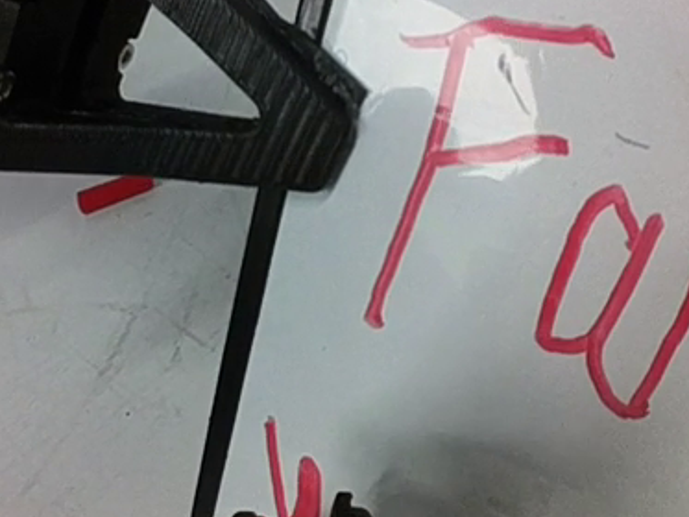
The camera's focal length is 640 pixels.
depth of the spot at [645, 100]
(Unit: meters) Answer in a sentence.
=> That's 0.088m.
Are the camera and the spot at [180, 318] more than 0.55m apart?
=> no
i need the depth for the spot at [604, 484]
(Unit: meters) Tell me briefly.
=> Roughly 0.105m from the viewpoint.
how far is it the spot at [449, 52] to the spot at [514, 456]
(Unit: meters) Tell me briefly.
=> 0.071m or so.
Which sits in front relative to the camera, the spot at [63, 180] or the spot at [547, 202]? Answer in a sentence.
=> Pretty sure it's the spot at [547, 202].
